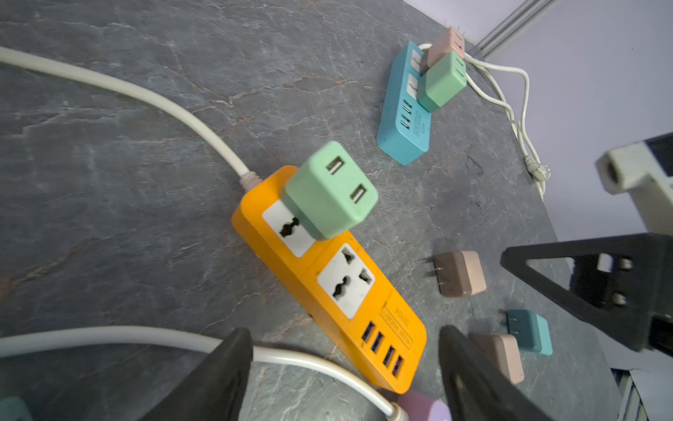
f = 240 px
side offset from the fingertips to the blue power strip (cm; use signs: + is right) ... +6.5
the blue power strip offset above or below gripper aim (wrist camera) (cm; use signs: + is up) ... +5.2
sideways offset of the green plug near column 328, row 193 from fingertips (cm; use signs: + is right) ... -0.5
claw tip to the salmon plug near column 446, row 46 distance (cm) ... 30.2
end effector tip to the mint plug near column 442, row 81 distance (cm) ... 25.3
fingers to the blue power strip forward along the gripper's pointing direction (cm) ... 19.5
